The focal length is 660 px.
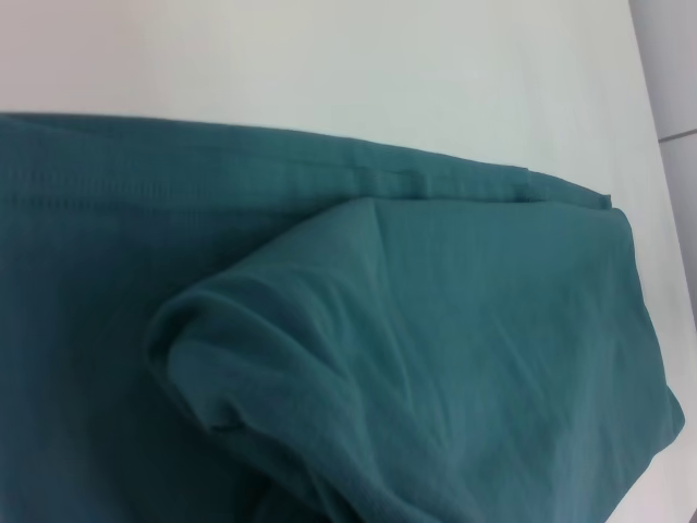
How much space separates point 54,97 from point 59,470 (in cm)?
9.8

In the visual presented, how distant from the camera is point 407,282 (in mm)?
287

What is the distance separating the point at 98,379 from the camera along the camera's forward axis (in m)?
0.17

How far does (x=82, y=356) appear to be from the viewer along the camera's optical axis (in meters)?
0.17

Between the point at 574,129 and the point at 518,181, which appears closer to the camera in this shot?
the point at 518,181

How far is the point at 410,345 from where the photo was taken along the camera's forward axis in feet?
0.91

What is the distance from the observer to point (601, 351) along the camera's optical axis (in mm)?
436

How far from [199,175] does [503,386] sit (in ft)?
0.64

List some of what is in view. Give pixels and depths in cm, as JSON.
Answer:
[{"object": "blue shirt", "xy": [457, 326], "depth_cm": 31.3}]

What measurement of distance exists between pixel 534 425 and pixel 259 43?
229mm

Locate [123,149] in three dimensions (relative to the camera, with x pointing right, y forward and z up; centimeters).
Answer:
(-6.3, 19.4, 3.4)

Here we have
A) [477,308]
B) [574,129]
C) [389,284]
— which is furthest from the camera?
[574,129]

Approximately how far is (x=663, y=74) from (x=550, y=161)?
0.45 meters

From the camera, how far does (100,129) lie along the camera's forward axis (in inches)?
7.49

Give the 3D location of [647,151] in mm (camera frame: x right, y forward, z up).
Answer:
(342, 749, 128)

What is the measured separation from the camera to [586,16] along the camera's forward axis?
2.112 feet

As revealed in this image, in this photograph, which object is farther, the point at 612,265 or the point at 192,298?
the point at 612,265

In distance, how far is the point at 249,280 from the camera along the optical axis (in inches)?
7.80
